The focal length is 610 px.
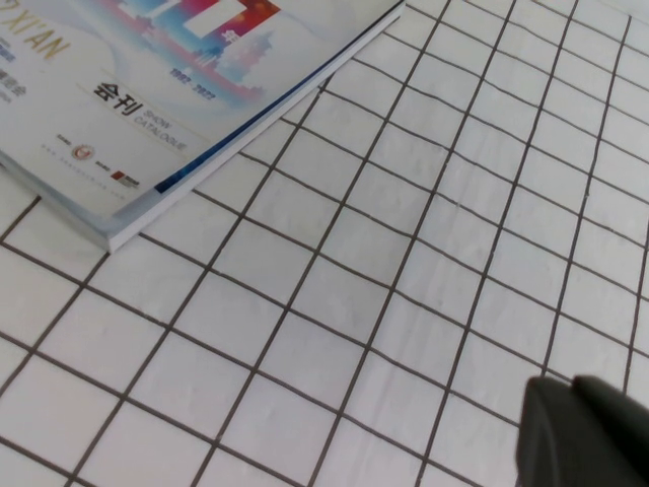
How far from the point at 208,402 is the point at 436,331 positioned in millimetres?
129

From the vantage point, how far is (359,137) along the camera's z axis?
394 mm

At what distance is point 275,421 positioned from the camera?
11.70 inches

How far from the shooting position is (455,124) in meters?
0.419

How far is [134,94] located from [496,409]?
0.895 feet

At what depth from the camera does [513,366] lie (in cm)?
34.0

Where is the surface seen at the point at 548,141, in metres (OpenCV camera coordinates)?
(0.157, -0.080, 0.430)

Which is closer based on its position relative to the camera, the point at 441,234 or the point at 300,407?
the point at 300,407

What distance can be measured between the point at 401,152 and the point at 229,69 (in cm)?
12.2

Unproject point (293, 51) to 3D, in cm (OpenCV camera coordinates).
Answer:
(-1.9, -13.8, 41.4)

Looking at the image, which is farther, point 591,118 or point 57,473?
point 591,118

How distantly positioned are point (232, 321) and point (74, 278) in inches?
3.21

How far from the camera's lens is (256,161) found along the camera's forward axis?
36.8cm

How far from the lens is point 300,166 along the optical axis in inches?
14.69

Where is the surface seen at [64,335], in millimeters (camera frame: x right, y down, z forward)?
(-124, 38, 297)

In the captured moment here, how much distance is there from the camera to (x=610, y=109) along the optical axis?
1.514ft

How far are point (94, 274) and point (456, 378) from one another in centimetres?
19.6

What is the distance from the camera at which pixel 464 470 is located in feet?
1.005

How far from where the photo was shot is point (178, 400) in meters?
0.293

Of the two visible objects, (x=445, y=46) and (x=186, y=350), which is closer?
(x=186, y=350)

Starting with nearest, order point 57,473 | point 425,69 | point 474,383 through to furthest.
point 57,473, point 474,383, point 425,69

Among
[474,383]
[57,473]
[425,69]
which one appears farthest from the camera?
[425,69]

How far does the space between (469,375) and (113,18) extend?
1.013 ft
